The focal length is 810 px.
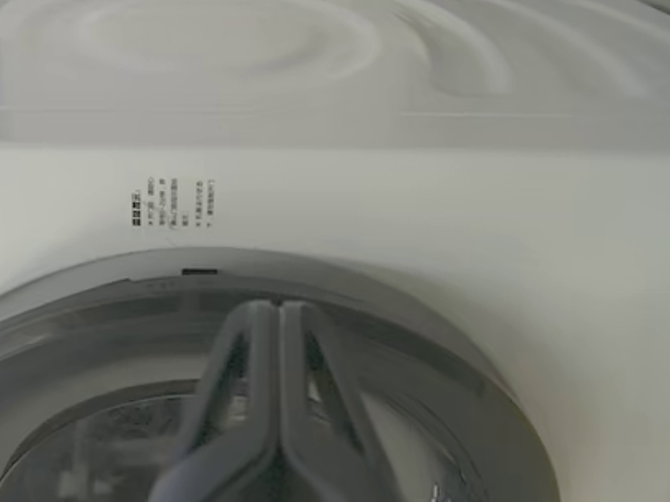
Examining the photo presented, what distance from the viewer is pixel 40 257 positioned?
403 millimetres

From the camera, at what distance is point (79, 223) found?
39.6 cm

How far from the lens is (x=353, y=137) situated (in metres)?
0.408

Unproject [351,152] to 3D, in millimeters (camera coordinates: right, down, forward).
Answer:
(8, -49, 399)

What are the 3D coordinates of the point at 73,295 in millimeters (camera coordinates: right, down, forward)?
(-128, 22, 389)

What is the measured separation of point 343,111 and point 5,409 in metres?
0.242

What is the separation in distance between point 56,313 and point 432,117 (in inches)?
8.60

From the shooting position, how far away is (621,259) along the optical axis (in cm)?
45.5

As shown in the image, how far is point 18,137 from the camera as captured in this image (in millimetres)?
381

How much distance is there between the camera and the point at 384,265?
43.2cm

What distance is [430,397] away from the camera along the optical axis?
44.0 cm

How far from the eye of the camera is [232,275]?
0.401 metres

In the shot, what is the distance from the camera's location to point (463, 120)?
1.434 feet

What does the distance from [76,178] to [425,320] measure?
0.628 feet

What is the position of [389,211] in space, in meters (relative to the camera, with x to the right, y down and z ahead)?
(0.027, -0.020, 0.417)
